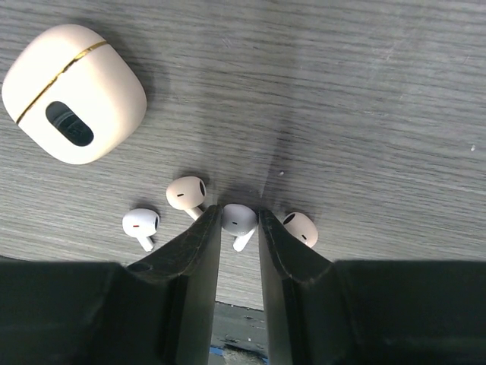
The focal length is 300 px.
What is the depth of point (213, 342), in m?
0.225
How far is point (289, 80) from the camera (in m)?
0.112
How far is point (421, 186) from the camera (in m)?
0.127
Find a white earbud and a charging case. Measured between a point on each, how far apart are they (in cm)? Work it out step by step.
White earbud: pixel (140, 222), depth ≈ 15.0 cm
Charging case: pixel (71, 93), depth ≈ 10.2 cm
Offset across the image ≈ 5.2 cm
Depth offset = 15.0 − 10.2 = 4.8 cm
Distance = √(offset across the image² + depth offset²) = √(5.2² + 4.8²) = 7.1 cm
